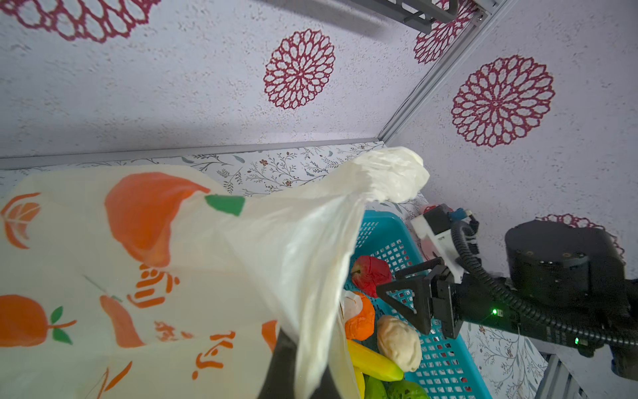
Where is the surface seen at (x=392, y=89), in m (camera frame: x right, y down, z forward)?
(0.273, -0.308, 0.671)

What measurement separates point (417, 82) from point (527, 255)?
0.640m

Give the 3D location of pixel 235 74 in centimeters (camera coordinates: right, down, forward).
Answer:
(-12.8, -22.1, 42.5)

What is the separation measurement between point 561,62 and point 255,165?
715 mm

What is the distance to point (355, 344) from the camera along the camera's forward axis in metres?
0.341

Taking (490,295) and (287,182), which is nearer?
(490,295)

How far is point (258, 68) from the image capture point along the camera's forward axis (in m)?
0.438

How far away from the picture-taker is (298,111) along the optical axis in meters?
0.577

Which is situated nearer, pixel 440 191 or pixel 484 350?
pixel 484 350

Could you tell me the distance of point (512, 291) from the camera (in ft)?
0.746

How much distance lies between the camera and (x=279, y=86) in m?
0.492

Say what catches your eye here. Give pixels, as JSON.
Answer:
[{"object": "plastic bag", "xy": [155, 276]}]

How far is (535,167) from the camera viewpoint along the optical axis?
1.801ft

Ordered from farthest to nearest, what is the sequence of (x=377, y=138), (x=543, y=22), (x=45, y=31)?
(x=377, y=138), (x=543, y=22), (x=45, y=31)

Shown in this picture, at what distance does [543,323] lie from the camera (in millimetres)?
212

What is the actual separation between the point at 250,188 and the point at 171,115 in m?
0.197

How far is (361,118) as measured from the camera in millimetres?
724

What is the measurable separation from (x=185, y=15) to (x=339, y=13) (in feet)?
0.877
